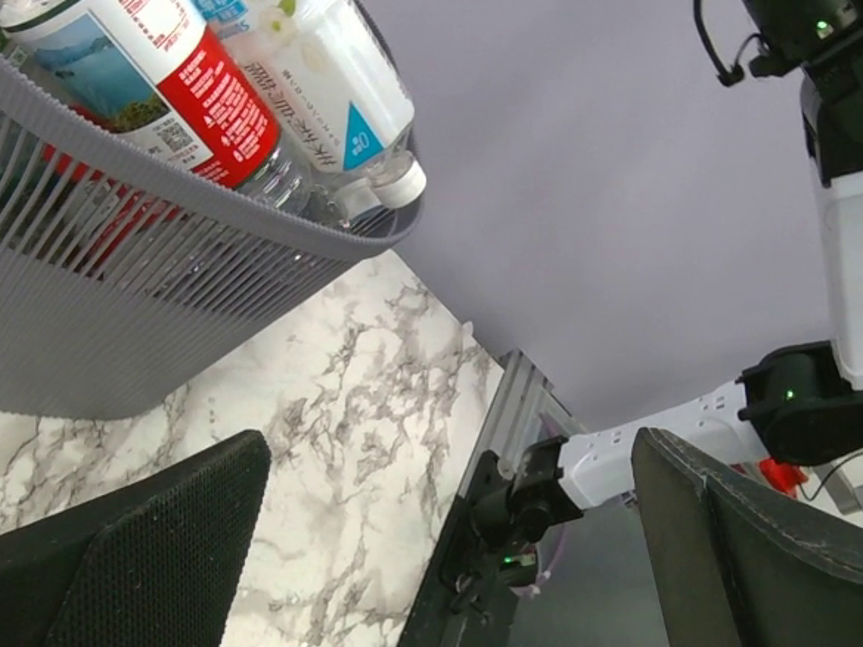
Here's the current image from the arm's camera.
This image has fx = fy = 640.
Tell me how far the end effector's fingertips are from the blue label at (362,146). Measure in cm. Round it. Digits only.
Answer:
21
